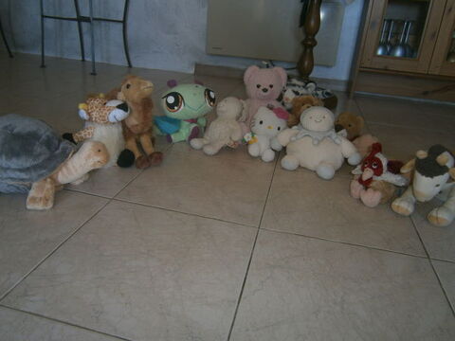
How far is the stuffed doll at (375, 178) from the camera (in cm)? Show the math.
Edges: (400, 161), (362, 202)
True size: about 14.2 cm
Size in the image = sqrt((400 - 362)^2 + (202 - 161)^2) = 56 px
Focal length: about 340 px
Distance from the camera = focal length * true size / size in the image = 340 * 14.2 / 56 = 86.2 cm
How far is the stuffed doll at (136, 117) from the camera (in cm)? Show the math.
Edges: (126, 76), (158, 164)
True size: about 26.6 cm
Size in the image = sqrt((158 - 126)^2 + (164 - 76)^2) = 94 px
Distance from the camera = focal length * true size / size in the image = 340 * 26.6 / 94 = 96.2 cm
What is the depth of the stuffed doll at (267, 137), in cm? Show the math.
Edges: (265, 106), (265, 162)
True size: about 17.3 cm
Size in the image = 162 - 106 = 56 px
Distance from the camera = focal length * true size / size in the image = 340 * 17.3 / 56 = 105.0 cm
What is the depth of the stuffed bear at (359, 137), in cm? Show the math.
Edges: (340, 113), (371, 146)
True size: about 15.1 cm
Size in the image = sqrt((371 - 340)^2 + (146 - 113)^2) = 45 px
Distance from the camera = focal length * true size / size in the image = 340 * 15.1 / 45 = 114.1 cm
